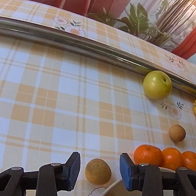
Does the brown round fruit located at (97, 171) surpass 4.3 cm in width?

No

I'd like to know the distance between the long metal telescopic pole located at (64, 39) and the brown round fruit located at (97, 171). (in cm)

18 cm

